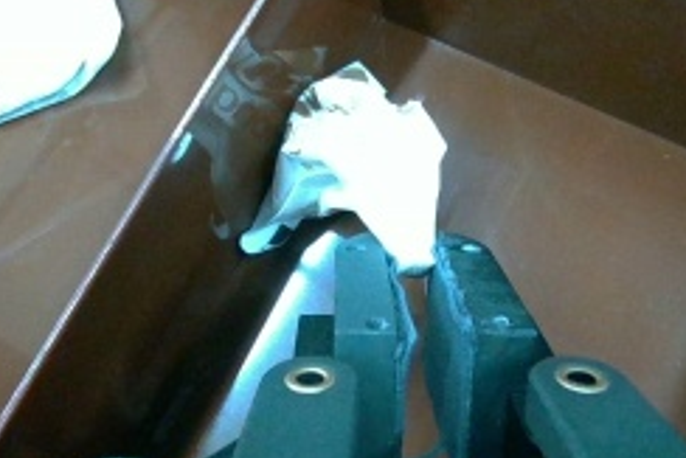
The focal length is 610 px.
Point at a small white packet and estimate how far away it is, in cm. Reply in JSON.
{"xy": [364, 144], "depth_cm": 10.0}
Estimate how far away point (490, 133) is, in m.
0.135
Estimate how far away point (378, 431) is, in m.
0.077
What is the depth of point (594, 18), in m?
0.109
